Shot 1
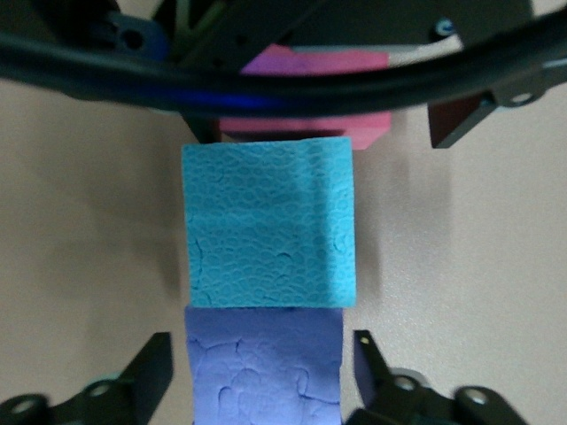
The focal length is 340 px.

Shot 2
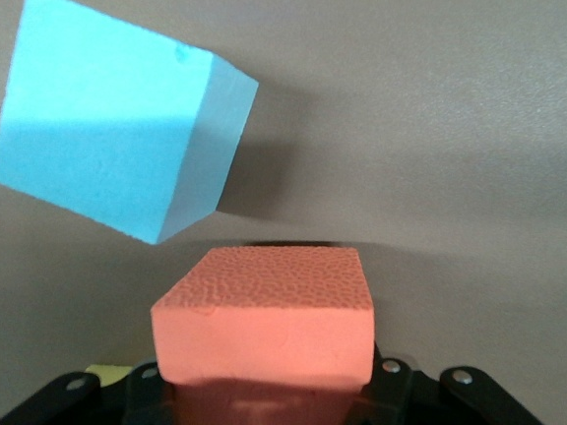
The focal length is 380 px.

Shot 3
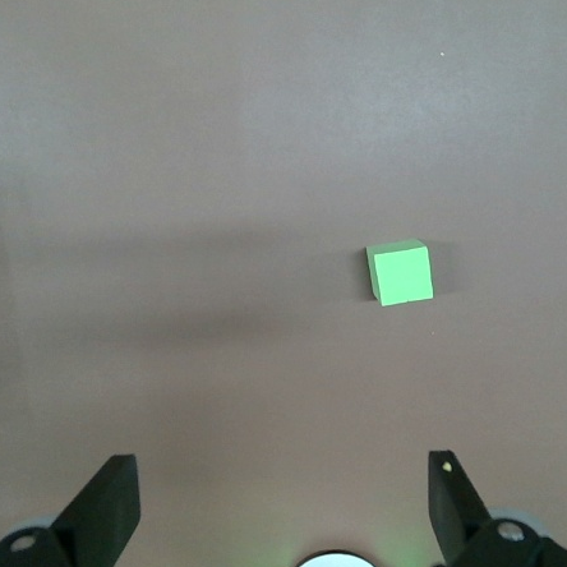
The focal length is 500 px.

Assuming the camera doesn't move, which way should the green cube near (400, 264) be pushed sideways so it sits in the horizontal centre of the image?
left
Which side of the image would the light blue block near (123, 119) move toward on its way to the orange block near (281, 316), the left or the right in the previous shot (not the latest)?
right
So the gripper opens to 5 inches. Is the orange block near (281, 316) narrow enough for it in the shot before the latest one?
yep
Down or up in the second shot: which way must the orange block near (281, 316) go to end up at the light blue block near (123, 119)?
up
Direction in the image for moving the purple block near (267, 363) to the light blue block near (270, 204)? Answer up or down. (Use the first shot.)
up
